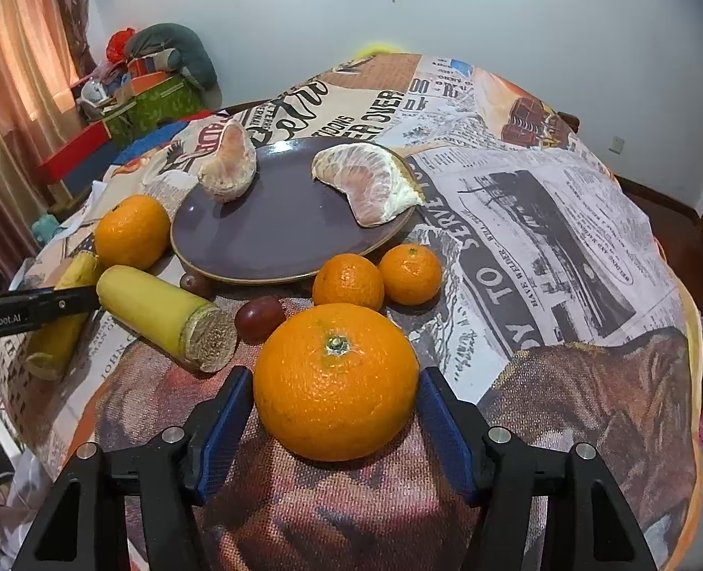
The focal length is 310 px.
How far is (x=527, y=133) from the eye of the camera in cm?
34.7

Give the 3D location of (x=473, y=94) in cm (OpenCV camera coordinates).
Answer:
(21.7, -33.3, 44.8)

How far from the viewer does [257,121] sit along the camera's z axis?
0.399 meters

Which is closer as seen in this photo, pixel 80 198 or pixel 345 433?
pixel 345 433

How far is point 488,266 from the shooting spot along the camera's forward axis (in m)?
0.178

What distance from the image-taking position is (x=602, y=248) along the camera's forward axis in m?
0.205

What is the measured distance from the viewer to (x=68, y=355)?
0.148m

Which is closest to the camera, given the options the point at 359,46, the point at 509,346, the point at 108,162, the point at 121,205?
the point at 509,346

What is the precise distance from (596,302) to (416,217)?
147 millimetres

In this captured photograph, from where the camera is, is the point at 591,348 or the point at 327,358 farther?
the point at 591,348

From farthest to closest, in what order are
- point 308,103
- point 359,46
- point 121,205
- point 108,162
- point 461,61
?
1. point 359,46
2. point 108,162
3. point 461,61
4. point 308,103
5. point 121,205

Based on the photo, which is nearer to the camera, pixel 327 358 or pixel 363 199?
pixel 327 358

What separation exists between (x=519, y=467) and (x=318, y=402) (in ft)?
0.206

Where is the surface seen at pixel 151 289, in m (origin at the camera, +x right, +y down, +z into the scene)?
(-0.111, 0.002, 0.151)

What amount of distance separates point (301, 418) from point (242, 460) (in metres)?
0.046

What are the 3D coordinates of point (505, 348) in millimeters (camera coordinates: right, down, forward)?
(77, 30, 141)

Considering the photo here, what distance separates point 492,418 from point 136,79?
1.727m

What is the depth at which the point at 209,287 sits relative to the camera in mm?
179

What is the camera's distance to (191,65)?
116.7 centimetres

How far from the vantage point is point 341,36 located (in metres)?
1.104

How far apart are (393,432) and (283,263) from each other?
4.89 inches

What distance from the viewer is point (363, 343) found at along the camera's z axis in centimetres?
10.6

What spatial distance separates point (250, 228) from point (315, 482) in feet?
0.603
